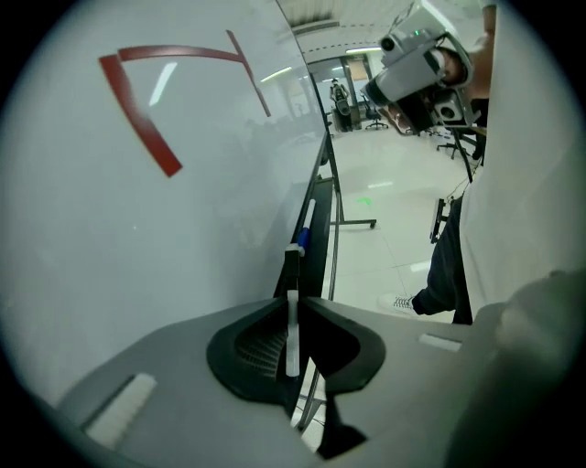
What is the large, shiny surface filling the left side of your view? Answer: A whiteboard
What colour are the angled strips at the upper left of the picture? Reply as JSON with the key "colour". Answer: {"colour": "red"}
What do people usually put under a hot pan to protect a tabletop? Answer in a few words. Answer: A trivet or heatproof mat
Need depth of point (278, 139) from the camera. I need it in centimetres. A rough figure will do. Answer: 16 cm
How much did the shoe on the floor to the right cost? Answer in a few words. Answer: Can't tell from a photo
